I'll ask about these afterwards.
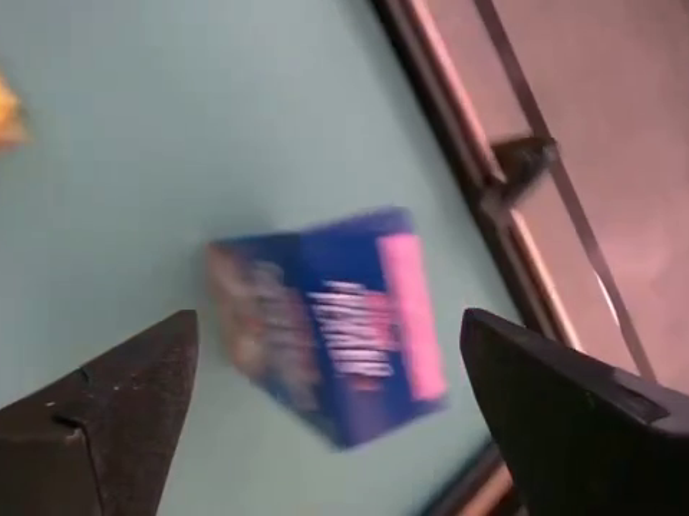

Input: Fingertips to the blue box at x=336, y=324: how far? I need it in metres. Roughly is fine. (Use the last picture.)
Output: Around 0.03 m.
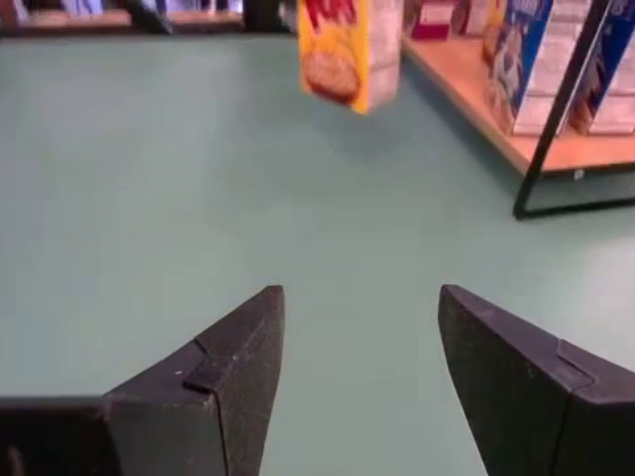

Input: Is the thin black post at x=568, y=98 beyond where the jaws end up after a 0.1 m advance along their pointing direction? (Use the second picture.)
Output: Yep.
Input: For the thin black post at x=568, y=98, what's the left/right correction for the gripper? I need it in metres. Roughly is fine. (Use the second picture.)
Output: Right 0.13 m.
